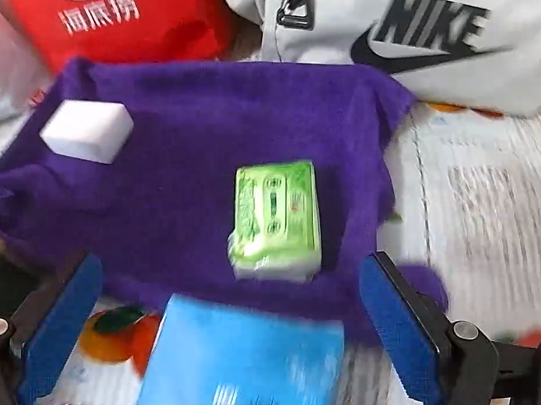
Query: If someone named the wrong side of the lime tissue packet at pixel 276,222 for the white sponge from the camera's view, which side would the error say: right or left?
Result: right
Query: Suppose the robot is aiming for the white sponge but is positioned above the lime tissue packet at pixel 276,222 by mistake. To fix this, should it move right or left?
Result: left
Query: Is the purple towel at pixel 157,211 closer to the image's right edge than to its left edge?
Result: no
